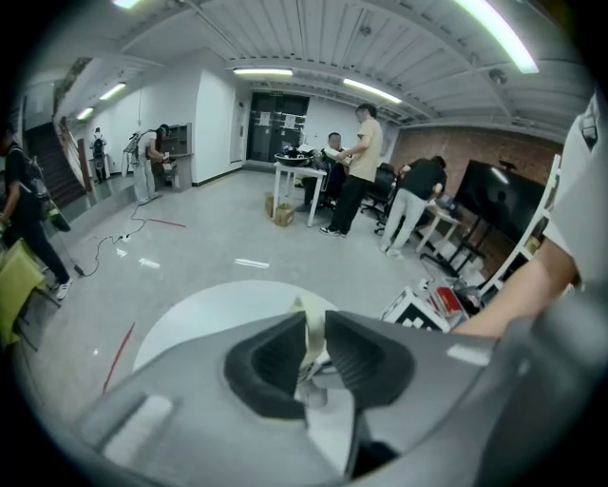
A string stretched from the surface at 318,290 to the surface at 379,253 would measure 1.10 meters.
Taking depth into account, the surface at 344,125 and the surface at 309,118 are 1.15 meters apart.
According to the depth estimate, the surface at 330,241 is 1.82 meters from the camera.
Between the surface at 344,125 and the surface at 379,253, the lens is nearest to the surface at 379,253.
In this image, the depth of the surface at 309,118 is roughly 3.76 meters.
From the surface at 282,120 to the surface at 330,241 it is 4.58 meters.
